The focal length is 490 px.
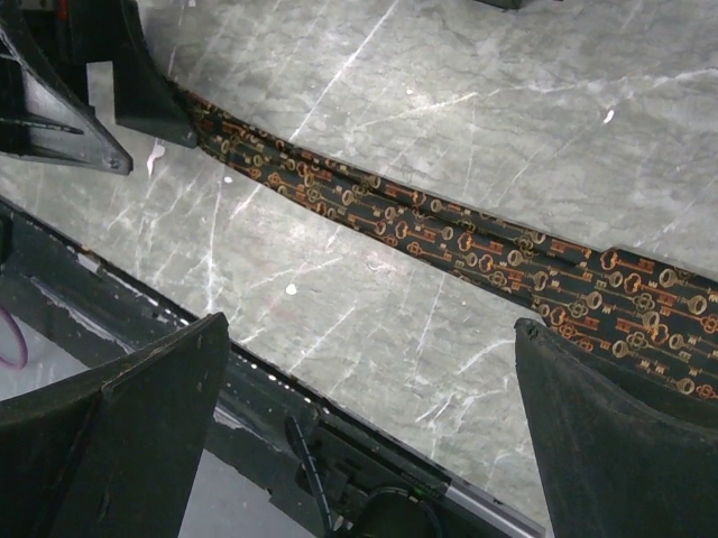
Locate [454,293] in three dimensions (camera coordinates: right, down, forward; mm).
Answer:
(70, 17, 349)

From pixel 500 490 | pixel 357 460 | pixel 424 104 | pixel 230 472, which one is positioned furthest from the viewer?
pixel 230 472

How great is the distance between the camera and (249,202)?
1.346ft

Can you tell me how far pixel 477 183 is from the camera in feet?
1.070

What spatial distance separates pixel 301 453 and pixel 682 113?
0.369 m

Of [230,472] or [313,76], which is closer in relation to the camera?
[313,76]

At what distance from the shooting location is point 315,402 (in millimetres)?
422

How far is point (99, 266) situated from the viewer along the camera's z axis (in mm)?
505

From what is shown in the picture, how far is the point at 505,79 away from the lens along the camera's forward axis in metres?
0.305

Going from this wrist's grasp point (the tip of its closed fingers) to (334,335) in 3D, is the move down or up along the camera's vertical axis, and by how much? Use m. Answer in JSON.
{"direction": "down", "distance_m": 0.036}

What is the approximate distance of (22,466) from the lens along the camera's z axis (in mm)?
69

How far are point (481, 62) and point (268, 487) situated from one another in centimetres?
40.4

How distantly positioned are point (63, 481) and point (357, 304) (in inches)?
12.23

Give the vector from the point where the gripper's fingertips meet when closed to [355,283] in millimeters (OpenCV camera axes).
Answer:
(-6, -7, 233)

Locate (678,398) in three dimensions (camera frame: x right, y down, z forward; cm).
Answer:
(5.6, 2.3, 8.2)

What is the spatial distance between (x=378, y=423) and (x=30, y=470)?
0.347 meters

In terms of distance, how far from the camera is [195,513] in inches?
20.19

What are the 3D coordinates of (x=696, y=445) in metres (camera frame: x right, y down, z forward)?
(0.042, 0.022, 0.058)

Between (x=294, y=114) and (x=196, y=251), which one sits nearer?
(x=294, y=114)

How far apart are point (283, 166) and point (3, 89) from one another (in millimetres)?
180

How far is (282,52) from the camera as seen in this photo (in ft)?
1.215

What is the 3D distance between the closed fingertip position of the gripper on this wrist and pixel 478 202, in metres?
0.206

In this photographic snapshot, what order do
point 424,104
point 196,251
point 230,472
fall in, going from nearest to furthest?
point 424,104 < point 196,251 < point 230,472

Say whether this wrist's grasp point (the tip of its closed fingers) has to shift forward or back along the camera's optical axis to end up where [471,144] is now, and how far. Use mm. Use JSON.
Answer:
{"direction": "forward", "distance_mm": 173}

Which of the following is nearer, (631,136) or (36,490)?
(36,490)

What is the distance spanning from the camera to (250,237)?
0.417 metres

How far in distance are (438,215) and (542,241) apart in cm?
7.2
